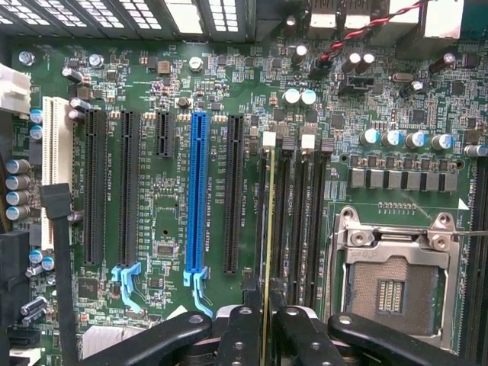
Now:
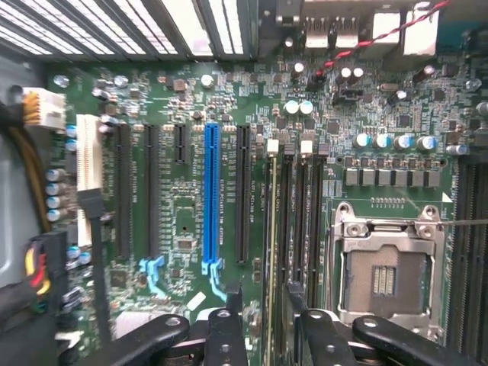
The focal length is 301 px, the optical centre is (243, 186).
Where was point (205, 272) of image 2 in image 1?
[187, 283]
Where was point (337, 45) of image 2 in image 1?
[346, 25]
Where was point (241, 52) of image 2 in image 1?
[235, 29]
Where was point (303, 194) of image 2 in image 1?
[302, 196]
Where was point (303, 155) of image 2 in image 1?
[304, 152]
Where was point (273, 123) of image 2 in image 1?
[270, 114]
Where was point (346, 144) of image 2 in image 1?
[352, 141]
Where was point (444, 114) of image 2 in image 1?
[462, 110]
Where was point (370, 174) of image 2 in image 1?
[379, 175]
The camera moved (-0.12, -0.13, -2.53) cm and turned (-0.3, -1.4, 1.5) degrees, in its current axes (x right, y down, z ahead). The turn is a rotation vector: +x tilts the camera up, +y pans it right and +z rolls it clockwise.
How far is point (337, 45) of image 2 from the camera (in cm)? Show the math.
Same point in image 1: (346, 25)
Lens distortion: small
Corrected for the turn = (346, 25) rotated by (0.3, 1.4, -1.5) degrees = (350, 19)
Parallax in y = 19 - 45 = -26 px
Pixels from centre = 19 - 186 = -167 px
Depth = (focal length · move down - pixels from centre · move ahead) / parallax = (301 · (-0.13) - (-167) · (-2.53)) / (-26) = (-39.13 - 422.51) / (-26) = -461.64 / (-26) = 17.8 cm
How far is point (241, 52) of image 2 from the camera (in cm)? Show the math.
Same point in image 1: (235, 29)
Lens distortion: small
Corrected for the turn = (235, 29) rotated by (0.3, 1.4, -1.5) degrees = (238, 27)
Parallax in y = 27 - 52 = -25 px
Pixels from centre = 27 - 186 = -159 px
Depth = (focal length · move down - pixels from centre · move ahead) / parallax = (301 · (-0.13) - (-159) · (-2.53)) / (-25) = (-39.13 - 402.27) / (-25) = -441.4 / (-25) = 17.7 cm
